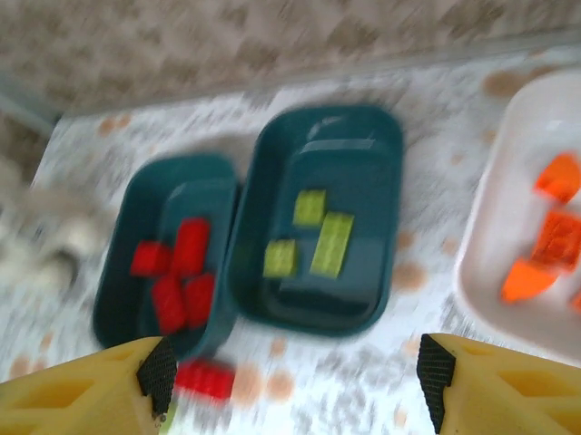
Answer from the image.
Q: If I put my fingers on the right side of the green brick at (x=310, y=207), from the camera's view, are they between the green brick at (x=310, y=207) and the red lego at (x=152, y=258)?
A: No
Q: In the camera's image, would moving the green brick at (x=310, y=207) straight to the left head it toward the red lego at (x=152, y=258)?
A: Yes
